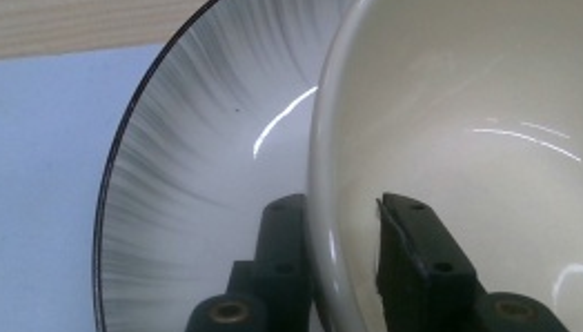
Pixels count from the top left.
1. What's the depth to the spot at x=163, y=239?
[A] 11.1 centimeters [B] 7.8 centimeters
A
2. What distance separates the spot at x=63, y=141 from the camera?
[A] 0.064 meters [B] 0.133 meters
B
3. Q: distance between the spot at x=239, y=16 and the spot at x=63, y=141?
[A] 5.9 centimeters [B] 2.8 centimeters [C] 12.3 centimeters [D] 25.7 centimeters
A
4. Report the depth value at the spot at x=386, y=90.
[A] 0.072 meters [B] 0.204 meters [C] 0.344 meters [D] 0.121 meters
D
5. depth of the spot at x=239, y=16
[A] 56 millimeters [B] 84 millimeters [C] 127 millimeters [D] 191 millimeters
C
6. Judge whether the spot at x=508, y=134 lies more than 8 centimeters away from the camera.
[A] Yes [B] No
A
